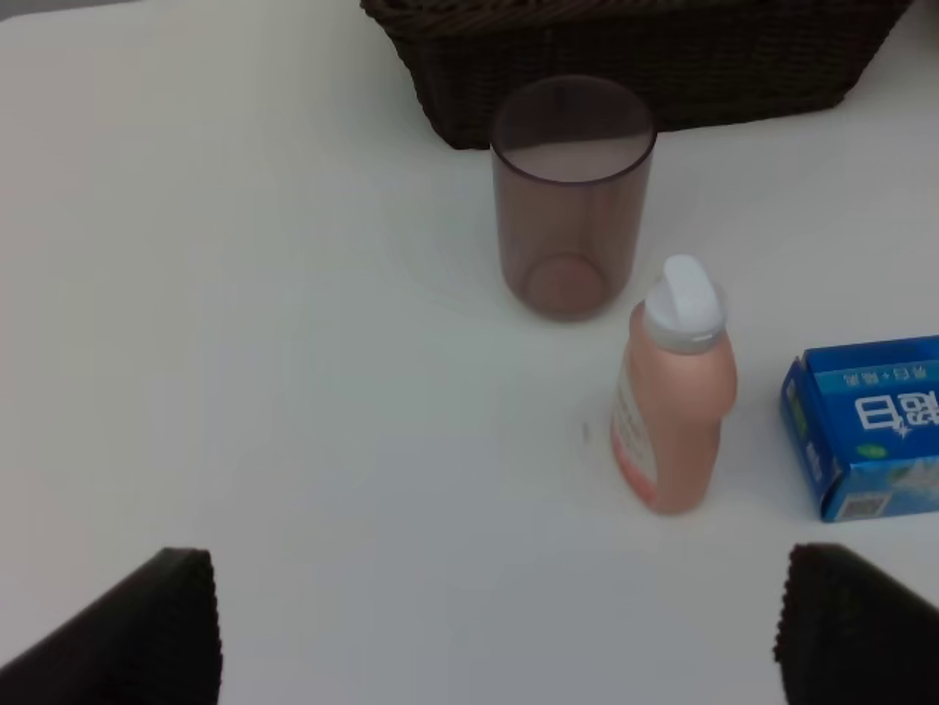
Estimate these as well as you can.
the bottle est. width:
4.6cm
